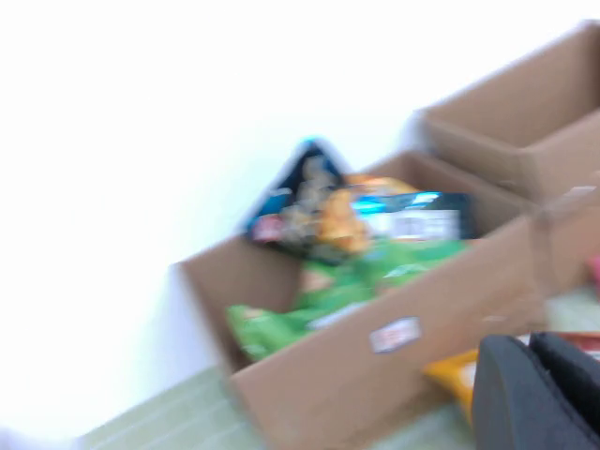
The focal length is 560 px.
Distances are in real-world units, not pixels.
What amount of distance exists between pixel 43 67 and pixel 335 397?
0.37m

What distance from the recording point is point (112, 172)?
0.54 meters

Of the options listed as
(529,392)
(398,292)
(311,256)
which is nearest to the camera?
(529,392)

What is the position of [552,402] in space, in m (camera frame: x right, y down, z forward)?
(0.038, 0.025, 0.084)

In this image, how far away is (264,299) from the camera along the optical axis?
646mm

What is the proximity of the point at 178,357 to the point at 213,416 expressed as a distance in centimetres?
8.2

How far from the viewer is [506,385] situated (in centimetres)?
8.9

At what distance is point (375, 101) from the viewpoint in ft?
2.04

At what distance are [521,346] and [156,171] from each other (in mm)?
493

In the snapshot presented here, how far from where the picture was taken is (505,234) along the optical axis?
47.9cm

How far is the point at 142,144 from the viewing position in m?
0.54

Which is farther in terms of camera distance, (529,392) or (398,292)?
(398,292)

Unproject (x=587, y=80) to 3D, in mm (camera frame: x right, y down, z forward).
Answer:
(365, -191, 716)

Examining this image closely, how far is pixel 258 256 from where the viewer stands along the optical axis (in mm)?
622

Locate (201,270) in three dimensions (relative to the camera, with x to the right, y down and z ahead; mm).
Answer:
(-102, 41, 603)

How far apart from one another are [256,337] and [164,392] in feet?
0.63

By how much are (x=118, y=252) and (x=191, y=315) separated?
0.12 metres

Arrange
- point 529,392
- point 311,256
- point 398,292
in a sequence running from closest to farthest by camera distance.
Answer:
point 529,392 → point 398,292 → point 311,256

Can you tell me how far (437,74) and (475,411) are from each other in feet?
1.91

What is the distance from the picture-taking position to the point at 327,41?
572mm

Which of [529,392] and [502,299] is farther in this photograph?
[502,299]

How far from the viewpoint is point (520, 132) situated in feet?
2.32
